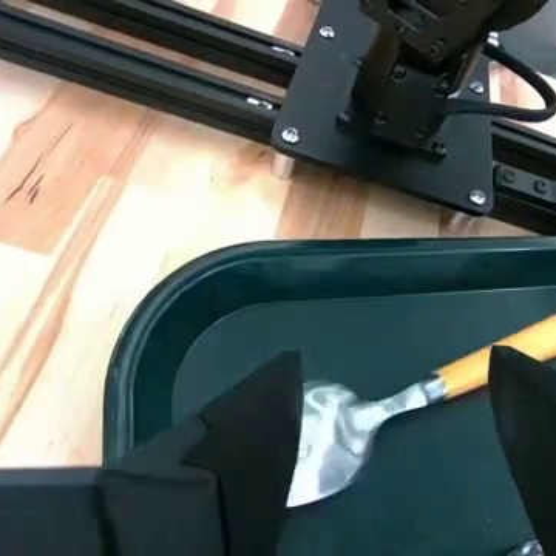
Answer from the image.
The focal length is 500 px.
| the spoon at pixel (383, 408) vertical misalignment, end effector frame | 69 mm down. |
